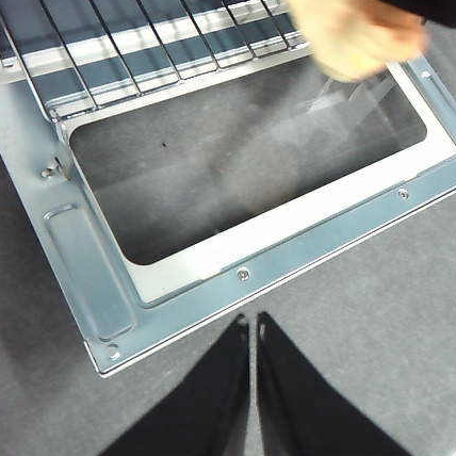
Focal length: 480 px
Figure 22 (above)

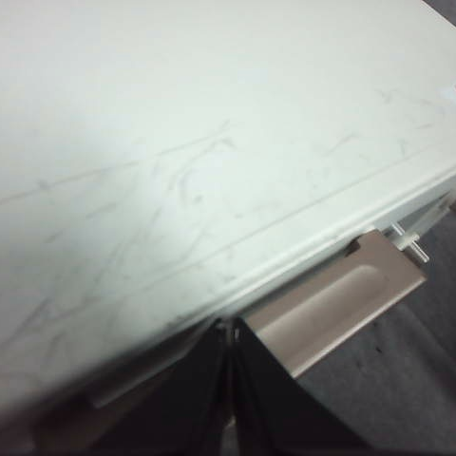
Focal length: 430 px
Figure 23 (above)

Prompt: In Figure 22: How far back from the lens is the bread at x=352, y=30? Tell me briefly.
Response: Somewhere near 0.201 meters.

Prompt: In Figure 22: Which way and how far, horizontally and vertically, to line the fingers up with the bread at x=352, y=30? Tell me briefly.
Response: 0.041 meters right and 0.072 meters up, then it's aligned.

